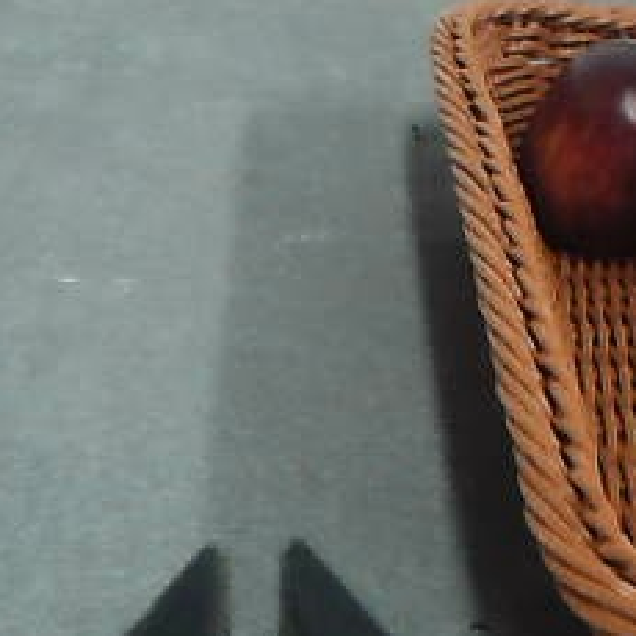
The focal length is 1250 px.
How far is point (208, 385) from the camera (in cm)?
33.4
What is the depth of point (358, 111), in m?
0.487
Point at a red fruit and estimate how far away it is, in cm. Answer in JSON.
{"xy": [626, 153], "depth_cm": 36.2}
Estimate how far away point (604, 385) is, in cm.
33.5
